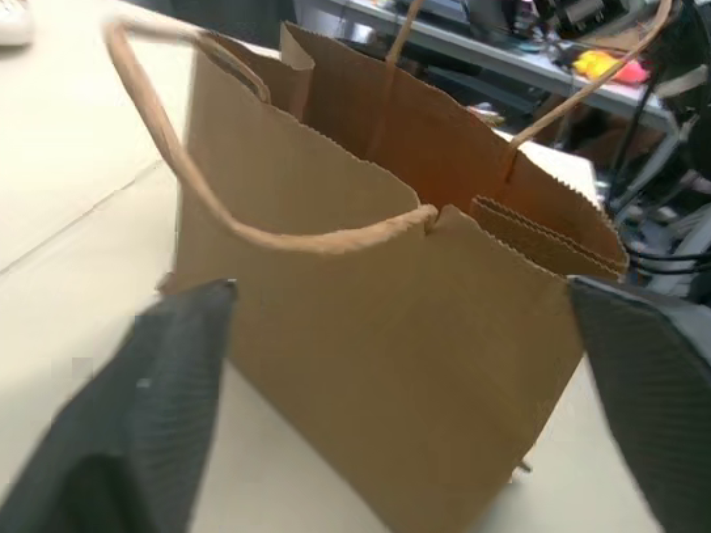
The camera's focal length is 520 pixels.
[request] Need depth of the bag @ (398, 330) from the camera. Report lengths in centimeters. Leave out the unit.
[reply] 19.8
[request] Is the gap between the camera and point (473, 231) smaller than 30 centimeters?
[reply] Yes
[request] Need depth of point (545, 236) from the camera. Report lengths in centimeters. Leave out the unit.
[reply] 19.1
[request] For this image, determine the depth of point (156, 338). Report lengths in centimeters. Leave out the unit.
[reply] 7.0
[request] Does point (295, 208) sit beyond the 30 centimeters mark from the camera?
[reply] No
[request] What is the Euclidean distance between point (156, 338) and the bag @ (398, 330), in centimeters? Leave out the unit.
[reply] 13.5
